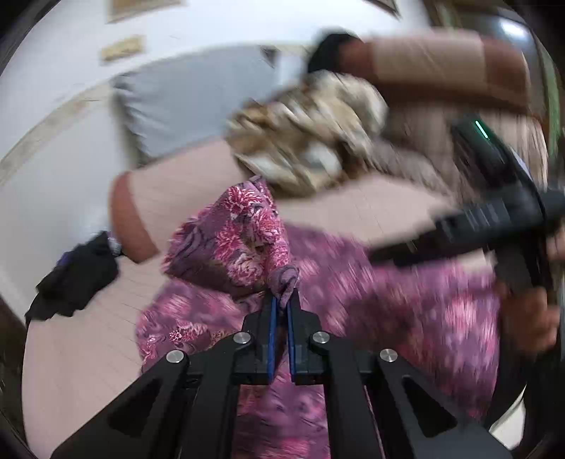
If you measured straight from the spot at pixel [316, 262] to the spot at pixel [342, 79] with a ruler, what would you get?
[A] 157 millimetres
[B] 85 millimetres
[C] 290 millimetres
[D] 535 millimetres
[D]
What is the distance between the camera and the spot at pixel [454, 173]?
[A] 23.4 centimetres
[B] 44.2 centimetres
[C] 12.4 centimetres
[B]
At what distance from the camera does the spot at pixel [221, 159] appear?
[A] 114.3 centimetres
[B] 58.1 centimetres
[B]
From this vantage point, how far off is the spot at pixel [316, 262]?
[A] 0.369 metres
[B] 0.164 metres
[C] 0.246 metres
[A]
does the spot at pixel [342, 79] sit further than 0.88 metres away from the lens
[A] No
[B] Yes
[A]
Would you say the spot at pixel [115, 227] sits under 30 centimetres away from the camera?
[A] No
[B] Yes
[A]
